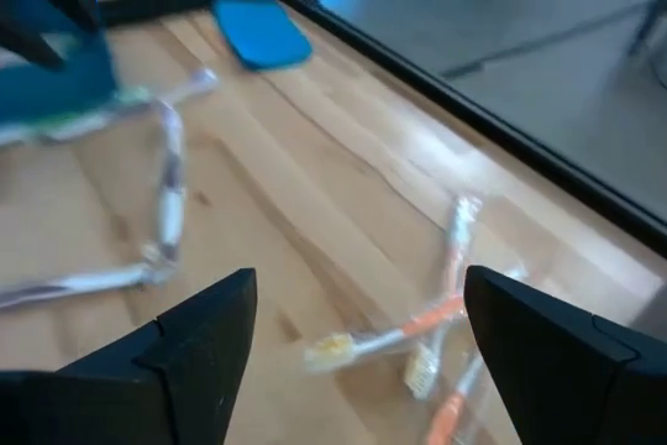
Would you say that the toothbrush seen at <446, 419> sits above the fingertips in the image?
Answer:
no
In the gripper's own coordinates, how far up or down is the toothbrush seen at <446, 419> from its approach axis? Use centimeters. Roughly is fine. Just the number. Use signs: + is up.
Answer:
-13
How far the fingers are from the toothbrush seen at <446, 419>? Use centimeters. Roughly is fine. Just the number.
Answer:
16
